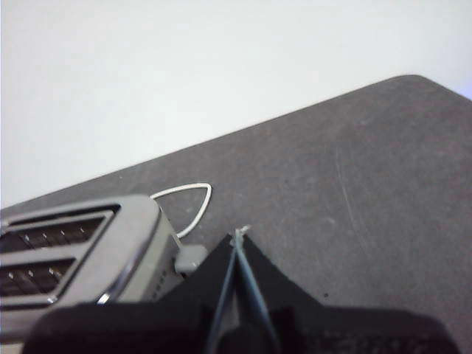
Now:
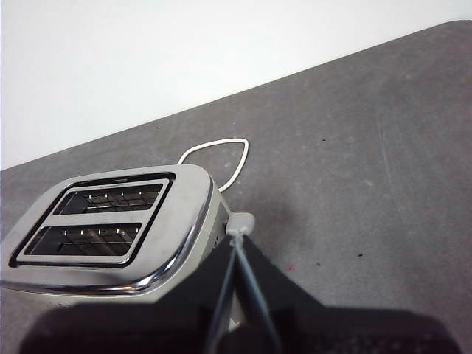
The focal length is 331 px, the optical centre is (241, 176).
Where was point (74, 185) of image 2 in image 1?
[10, 225]
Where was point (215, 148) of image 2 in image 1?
[178, 194]
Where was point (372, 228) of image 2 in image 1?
[337, 265]
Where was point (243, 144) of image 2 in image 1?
[205, 188]
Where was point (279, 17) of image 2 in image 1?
[241, 71]
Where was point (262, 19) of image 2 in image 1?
[225, 73]
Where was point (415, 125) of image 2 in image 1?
[372, 165]
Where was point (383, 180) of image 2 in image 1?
[345, 217]
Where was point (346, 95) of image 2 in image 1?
[307, 140]
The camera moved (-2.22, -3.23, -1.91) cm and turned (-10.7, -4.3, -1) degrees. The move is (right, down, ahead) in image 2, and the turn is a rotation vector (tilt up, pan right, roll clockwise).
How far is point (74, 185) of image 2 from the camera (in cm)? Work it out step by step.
Match in image 1: (10, 225)
Lens distortion: small
Without the rotation = (10, 225) rotated by (10.7, 4.3, 1) degrees = (47, 158)
Disparity in x = 47 − 74 = -27 px
Pixels from centre = 47 − 241 = -194 px
Depth = (focal length × move right − pixels from centre × move ahead) ÷ disparity = (331 × (-2.22) − (-194) × (-1.91)) ÷ (-27) = (-734.82 − 370.54) ÷ (-27) = -1105.36 ÷ (-27) = 40.9 cm
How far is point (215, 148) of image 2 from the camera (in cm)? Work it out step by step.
Match in image 1: (178, 194)
Lens distortion: small
Without the rotation = (178, 194) rotated by (10.7, 4.3, 1) degrees = (203, 131)
Disparity in y = 131 − 148 = -17 px
Pixels from centre = 131 − 176 = -45 px
Depth = (focal length × move down − pixels from centre × move ahead) ÷ disparity = (331 × (-3.23) − (-45) × (-1.91)) ÷ (-17) = (-1069.13 − 85.95) ÷ (-17) = -1155.08 ÷ (-17) = 67.9 cm
